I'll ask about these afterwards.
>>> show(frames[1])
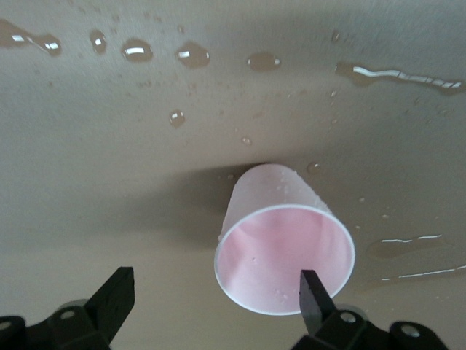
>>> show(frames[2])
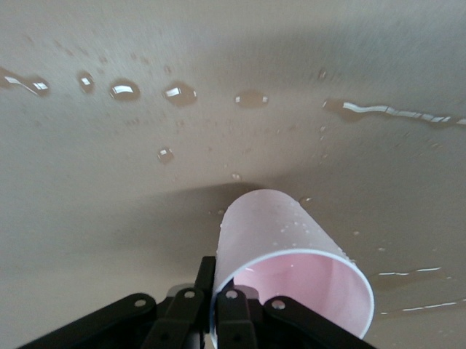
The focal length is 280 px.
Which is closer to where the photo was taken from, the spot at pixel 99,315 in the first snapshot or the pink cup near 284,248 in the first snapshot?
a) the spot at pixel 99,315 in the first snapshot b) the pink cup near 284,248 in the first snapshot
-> a) the spot at pixel 99,315 in the first snapshot
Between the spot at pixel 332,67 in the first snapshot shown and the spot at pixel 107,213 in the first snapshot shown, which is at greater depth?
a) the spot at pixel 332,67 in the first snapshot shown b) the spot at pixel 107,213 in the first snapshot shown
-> b) the spot at pixel 107,213 in the first snapshot shown
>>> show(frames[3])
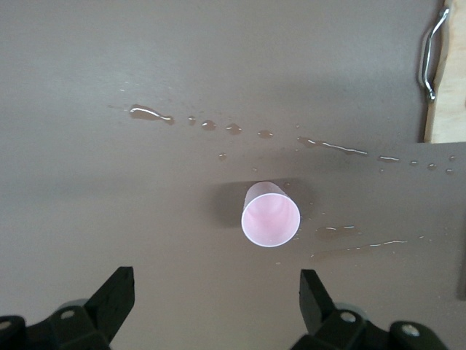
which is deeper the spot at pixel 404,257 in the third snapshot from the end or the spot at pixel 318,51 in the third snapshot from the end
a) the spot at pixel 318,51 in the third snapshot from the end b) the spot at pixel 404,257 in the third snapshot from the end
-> b) the spot at pixel 404,257 in the third snapshot from the end
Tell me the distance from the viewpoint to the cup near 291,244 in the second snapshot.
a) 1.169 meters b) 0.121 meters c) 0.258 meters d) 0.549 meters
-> b) 0.121 meters
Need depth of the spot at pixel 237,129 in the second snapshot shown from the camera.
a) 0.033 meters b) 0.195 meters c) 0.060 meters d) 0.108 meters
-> b) 0.195 meters
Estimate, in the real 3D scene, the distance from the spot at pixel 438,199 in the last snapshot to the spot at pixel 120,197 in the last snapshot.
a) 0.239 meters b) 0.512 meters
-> b) 0.512 meters
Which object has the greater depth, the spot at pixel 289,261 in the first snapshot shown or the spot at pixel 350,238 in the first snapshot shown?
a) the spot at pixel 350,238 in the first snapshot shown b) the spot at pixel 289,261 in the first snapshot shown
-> b) the spot at pixel 289,261 in the first snapshot shown
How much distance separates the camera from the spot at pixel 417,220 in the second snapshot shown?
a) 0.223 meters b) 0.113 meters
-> a) 0.223 meters
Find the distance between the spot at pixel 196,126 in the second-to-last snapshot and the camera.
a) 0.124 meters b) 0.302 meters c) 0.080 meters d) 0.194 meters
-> d) 0.194 meters
